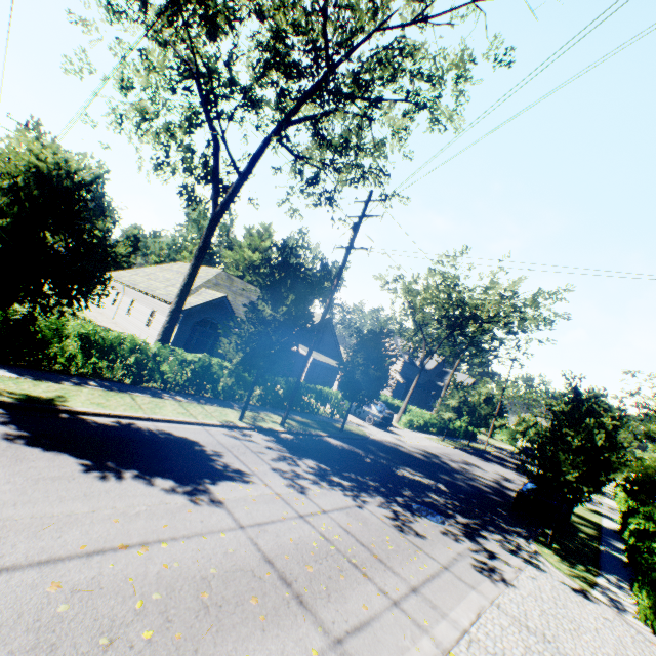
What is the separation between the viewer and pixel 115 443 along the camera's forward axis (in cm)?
804

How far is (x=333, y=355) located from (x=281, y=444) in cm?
2390

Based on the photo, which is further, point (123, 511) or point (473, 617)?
point (473, 617)

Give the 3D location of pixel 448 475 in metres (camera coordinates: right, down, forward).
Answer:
(6.76, 8.25, 18.41)

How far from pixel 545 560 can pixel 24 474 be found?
1445cm

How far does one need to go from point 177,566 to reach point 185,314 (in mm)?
19807

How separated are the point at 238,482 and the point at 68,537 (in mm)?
4002

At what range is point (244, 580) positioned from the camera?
17.2ft

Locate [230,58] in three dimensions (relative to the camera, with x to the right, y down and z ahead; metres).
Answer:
(-4.98, -13.70, 16.70)

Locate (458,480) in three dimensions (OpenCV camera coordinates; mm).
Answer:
(7222, 8411, 18125)

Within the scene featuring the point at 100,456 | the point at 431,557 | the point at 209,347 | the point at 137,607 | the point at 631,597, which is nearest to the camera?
the point at 137,607

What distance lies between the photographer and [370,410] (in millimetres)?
25500

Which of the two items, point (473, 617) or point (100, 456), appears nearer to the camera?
point (473, 617)

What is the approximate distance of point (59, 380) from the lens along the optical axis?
34.1ft

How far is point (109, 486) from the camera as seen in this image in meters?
6.30

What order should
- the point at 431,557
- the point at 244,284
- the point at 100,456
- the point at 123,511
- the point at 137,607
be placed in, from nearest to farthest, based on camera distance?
the point at 137,607 < the point at 123,511 < the point at 100,456 < the point at 431,557 < the point at 244,284

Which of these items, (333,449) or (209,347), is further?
(209,347)

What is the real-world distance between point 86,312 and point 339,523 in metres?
29.9

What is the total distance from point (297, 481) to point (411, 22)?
55.0 feet

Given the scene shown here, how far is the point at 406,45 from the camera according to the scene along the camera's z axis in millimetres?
14656

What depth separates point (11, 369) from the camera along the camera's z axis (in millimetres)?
9852

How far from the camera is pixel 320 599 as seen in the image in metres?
5.44

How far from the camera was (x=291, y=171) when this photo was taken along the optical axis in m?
20.5
